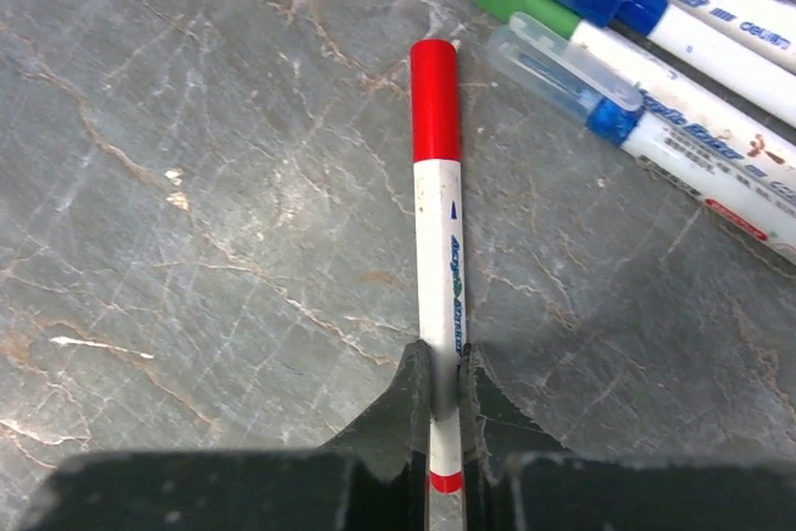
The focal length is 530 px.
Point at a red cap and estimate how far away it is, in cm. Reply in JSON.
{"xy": [434, 99], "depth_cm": 13.5}
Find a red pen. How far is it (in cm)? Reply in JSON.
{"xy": [438, 244], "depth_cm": 14.0}
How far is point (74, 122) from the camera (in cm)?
15.4
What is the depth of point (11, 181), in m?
0.158
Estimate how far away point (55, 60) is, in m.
0.152
